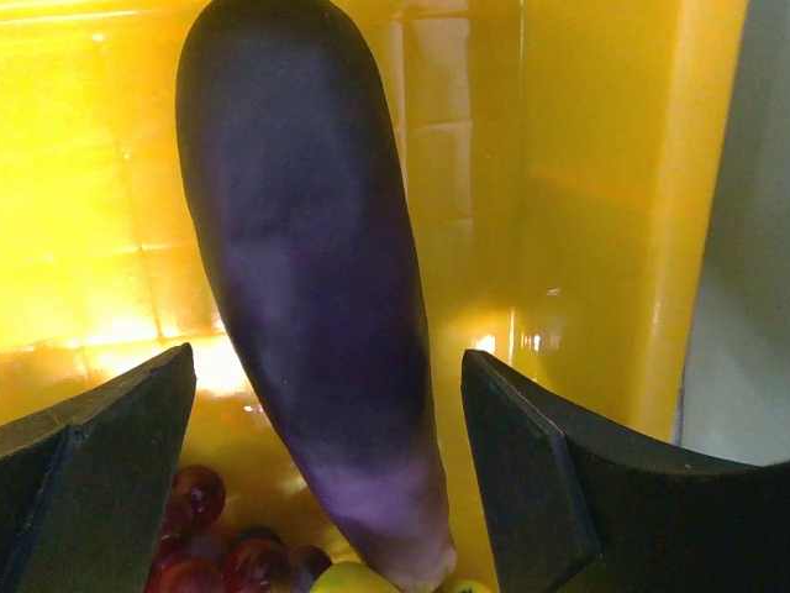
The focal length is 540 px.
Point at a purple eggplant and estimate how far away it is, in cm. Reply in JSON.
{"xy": [290, 167], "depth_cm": 10.8}
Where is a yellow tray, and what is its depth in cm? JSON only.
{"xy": [10, 278], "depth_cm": 15.2}
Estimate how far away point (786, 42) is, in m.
0.12
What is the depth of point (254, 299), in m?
0.12
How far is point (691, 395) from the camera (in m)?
0.17
